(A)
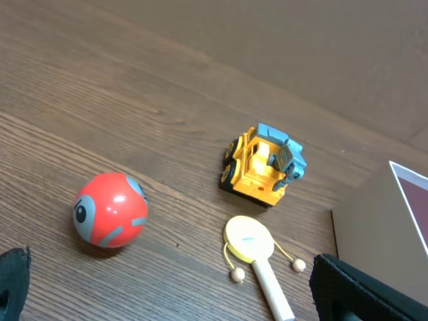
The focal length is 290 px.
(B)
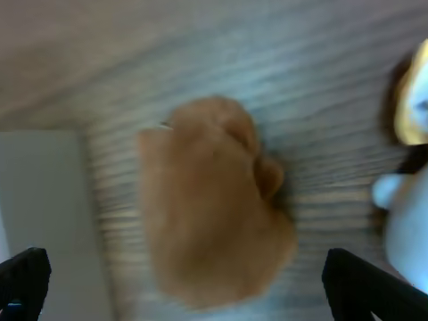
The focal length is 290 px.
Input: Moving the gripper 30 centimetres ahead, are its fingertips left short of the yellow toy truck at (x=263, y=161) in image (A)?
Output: no
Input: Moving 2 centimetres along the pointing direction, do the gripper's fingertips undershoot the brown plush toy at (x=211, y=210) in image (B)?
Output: yes
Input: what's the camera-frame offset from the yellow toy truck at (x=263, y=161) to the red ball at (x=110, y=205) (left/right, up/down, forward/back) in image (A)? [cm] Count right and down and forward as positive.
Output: -14, +3, -9
